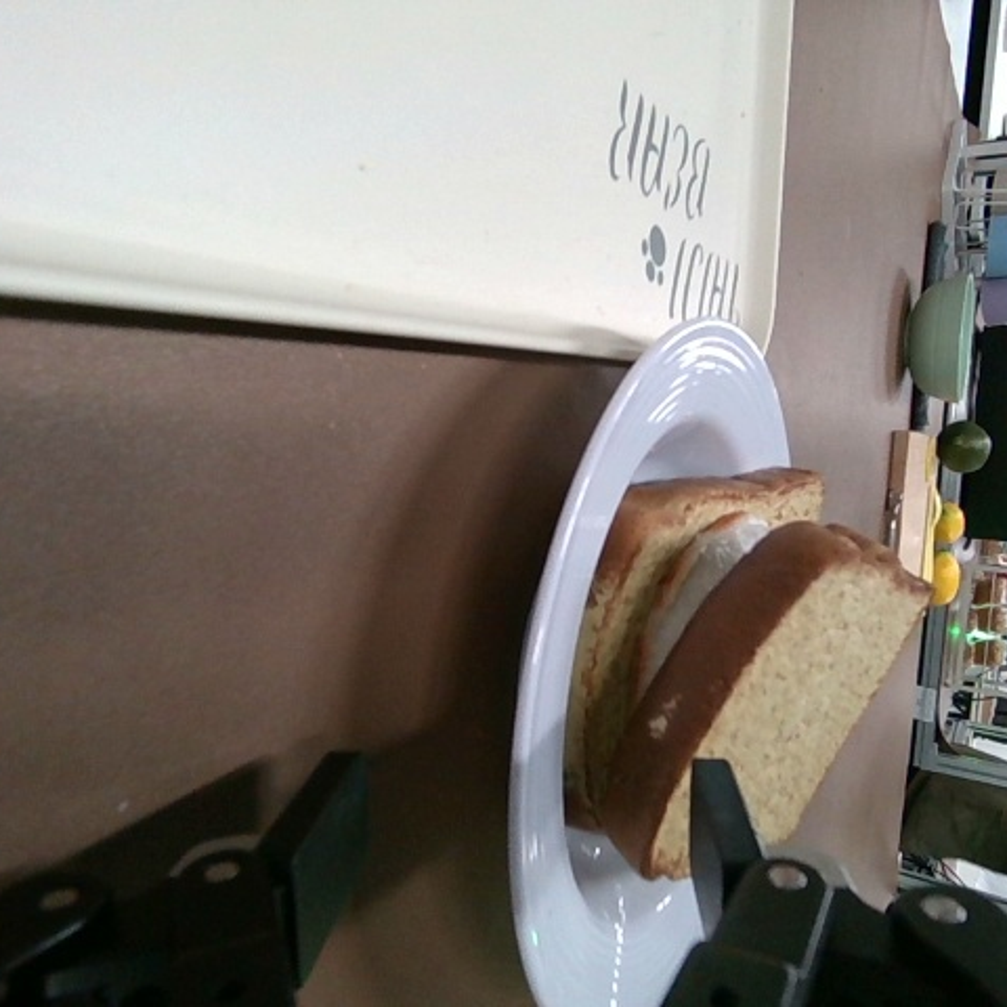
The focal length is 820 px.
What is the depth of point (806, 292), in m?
0.468
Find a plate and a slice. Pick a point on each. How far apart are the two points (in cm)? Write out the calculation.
Plate: pixel (607, 934), depth ≈ 22.9 cm
Slice: pixel (775, 670), depth ≈ 20.4 cm
Gap in the image plane ≈ 9.0 cm
Depth gap = 22.9 - 20.4 = 2.5 cm
Total distance = √(gap in the image plane² + depth gap²) = √(9.0² + 2.5²) = 9.3 cm
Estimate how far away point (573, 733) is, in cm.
20.6
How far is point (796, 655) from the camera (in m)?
0.210
